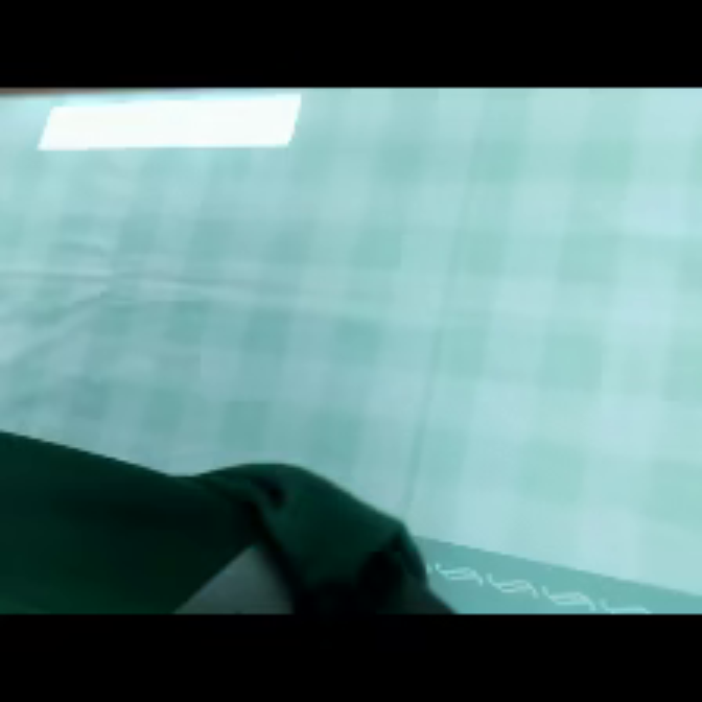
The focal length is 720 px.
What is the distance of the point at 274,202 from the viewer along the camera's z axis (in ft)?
1.998

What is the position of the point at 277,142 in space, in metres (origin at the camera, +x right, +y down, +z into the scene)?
(-0.024, -0.216, 0.625)

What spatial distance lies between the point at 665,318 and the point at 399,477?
0.674ft

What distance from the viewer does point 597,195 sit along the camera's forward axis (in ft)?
1.690

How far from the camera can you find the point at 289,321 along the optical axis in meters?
0.576

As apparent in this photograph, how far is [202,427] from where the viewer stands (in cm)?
58.0

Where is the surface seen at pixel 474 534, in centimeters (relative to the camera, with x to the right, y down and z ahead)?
(11.4, 9.7, 48.0)

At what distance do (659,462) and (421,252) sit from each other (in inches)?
8.86

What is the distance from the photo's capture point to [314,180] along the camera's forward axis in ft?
1.967

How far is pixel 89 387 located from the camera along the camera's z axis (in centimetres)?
63.4

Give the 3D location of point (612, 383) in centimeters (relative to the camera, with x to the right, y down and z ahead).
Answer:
(20.2, -0.4, 47.3)

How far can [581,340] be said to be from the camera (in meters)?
0.488

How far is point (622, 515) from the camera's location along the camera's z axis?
1.470ft

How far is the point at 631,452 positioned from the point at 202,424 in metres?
0.316

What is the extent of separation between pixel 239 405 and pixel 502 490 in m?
0.214

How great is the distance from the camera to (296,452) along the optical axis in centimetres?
54.4

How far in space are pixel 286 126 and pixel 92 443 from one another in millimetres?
322

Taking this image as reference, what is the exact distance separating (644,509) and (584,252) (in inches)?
7.14

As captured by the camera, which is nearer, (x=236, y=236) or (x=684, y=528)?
(x=684, y=528)

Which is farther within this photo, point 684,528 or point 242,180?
point 242,180
